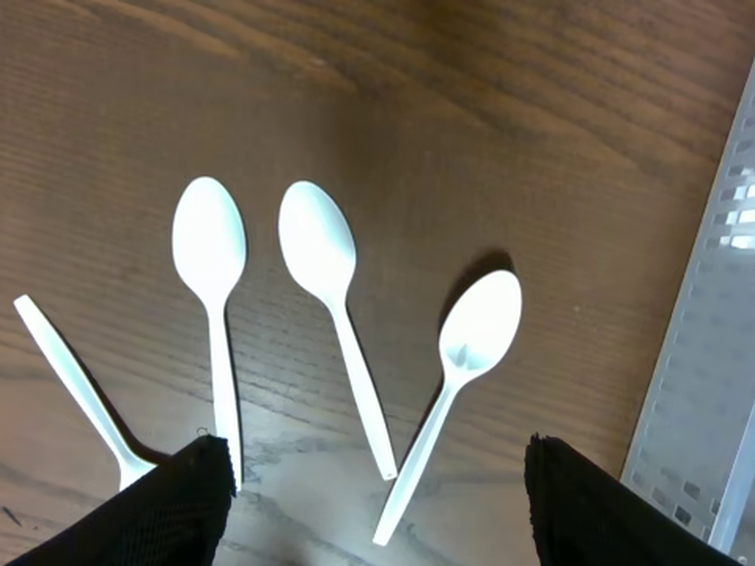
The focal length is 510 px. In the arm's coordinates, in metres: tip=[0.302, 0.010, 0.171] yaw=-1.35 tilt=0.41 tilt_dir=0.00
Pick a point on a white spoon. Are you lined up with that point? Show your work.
White spoon: pixel (209, 241)
Where the gripper would land: (340, 328)
Error right in the picture ~ -0.068 m
Error up in the picture ~ 0.046 m
Picture right, in the arm's axes = (cos(yaw), sin(yaw)) = (cos(-1.35), sin(-1.35)) = (0.219, -0.976)
Picture up, in the arm's axes = (-sin(yaw), cos(yaw)) = (0.976, 0.219)
Move = error right * picture right + error up * picture up = -0.068 * (0.219, -0.976) + 0.046 * (0.976, 0.219) = (0.030, 0.076) m
Goal = tip + move = (0.302, 0.010) + (0.030, 0.076) = (0.332, 0.086) m
Distance to move = sqrt(0.030**2 + 0.076**2) = 0.082 m
Lined up (within 0.02 m)? 0.082 >= 0.02, so no
